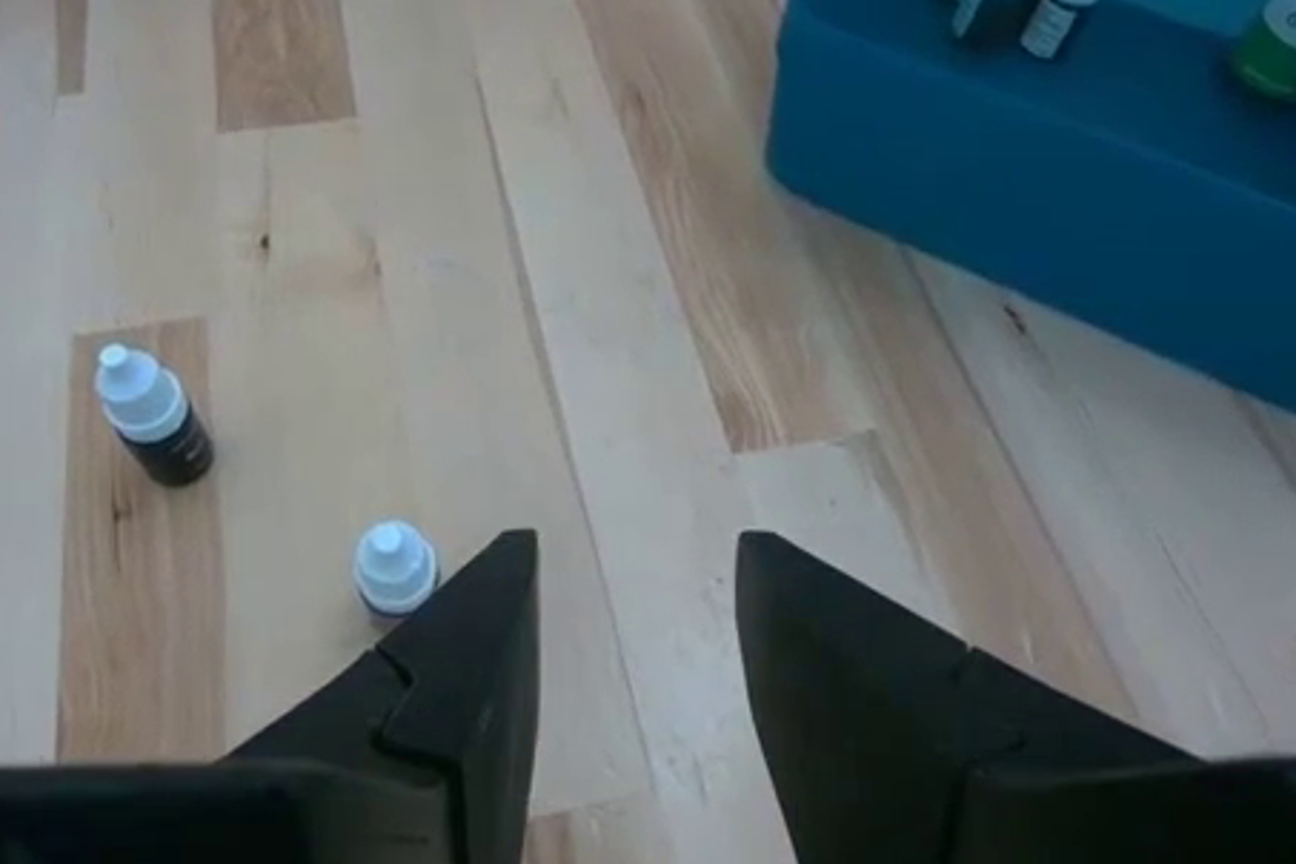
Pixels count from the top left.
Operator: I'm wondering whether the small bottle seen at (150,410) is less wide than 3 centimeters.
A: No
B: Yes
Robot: B
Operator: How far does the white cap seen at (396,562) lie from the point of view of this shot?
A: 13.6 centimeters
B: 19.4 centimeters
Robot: B
